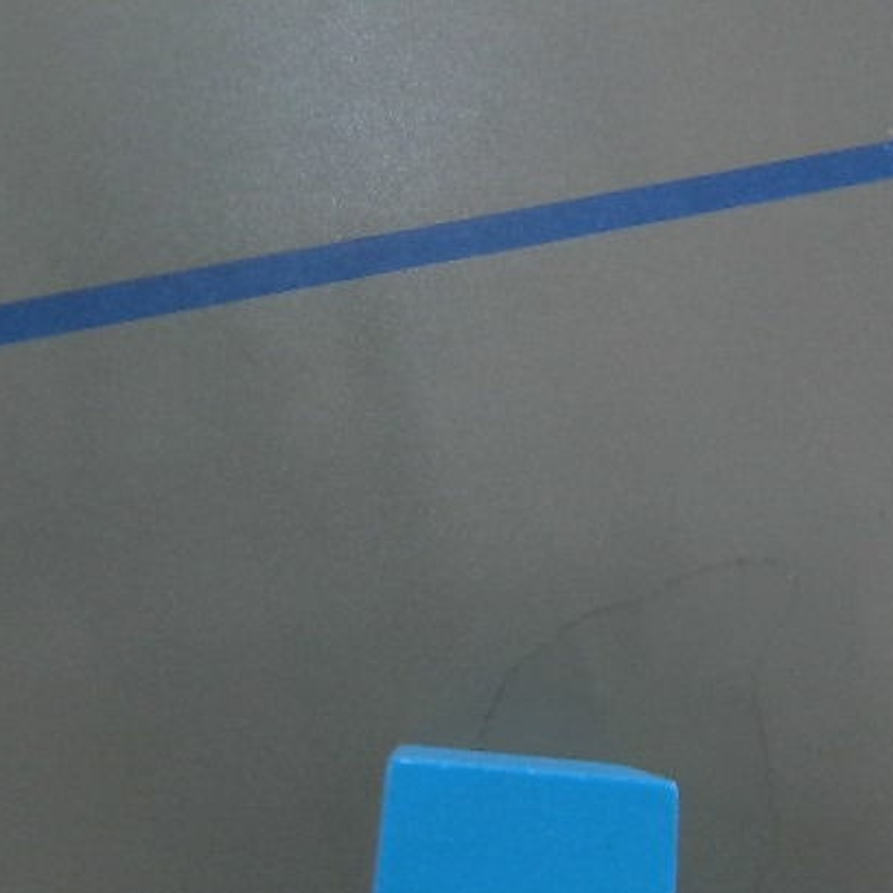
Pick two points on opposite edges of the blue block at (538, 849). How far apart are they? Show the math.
Actual span ~ 4.4 cm
Edge pixels: (380, 844), (676, 855)
Span in pixels = sqrt((676 - 380)**2 + (855 - 844)**2) = 296 px
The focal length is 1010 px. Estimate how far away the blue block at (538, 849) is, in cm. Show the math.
Distance from the camera = focal length * actual span / span in pixels = 1010 * 4.4 / 296 = 15.0 cm
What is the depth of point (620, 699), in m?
0.210
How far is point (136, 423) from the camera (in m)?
0.222
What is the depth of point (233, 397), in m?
0.224
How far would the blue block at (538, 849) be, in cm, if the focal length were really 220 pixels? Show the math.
Distance from the camera = focal length * actual span / span in pixels = 220 * 4.4 / 296 = 3.3 cm
